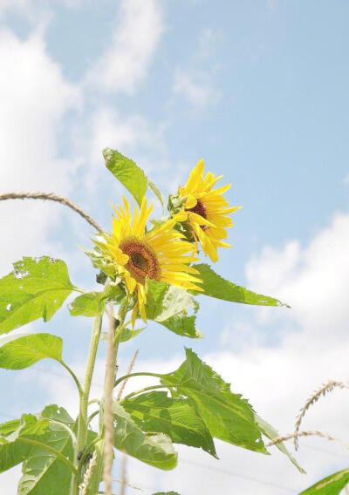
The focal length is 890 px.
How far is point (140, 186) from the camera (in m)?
1.18
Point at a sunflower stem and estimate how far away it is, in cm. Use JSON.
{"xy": [85, 399], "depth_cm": 104.1}
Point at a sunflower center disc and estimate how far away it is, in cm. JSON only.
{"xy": [140, 260], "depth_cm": 111.6}
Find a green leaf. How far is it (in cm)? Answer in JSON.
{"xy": [216, 403], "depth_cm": 105.7}
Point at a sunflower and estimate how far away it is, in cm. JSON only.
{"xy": [147, 254], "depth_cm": 112.8}
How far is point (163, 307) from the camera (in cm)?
101.9
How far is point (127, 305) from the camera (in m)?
1.07
